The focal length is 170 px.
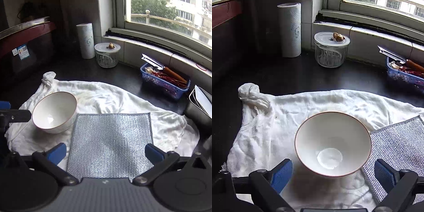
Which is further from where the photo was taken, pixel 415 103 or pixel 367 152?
pixel 415 103

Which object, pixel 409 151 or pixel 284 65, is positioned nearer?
pixel 409 151

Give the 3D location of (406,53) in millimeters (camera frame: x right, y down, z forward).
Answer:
(255, -160, 434)

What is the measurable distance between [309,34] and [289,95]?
0.254 m

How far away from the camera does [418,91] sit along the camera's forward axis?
15.87 inches

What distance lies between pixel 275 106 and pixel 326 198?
216 millimetres

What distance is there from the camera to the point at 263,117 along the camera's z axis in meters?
0.330

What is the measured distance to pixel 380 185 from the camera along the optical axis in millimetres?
238

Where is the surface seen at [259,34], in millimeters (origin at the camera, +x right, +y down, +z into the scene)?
(-197, -240, 510)

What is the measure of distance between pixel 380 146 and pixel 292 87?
24.4 cm

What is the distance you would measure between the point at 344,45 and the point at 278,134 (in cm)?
27.5

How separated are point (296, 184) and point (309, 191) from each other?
0.023 meters

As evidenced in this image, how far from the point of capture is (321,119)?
26.6cm

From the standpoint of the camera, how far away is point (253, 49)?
54.2 cm

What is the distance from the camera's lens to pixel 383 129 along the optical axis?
314 mm

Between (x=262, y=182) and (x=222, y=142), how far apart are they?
0.868 feet

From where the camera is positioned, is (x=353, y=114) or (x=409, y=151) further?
(x=353, y=114)

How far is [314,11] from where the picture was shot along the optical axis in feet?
1.551

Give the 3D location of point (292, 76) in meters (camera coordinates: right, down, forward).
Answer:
(-0.069, -0.079, 0.443)

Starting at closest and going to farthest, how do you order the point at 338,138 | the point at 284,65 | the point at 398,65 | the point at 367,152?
1. the point at 367,152
2. the point at 338,138
3. the point at 398,65
4. the point at 284,65

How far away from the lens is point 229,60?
16.29 inches

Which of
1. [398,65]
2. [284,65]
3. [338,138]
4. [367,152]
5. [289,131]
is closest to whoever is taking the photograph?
[367,152]

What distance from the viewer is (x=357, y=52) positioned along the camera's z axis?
1.628ft
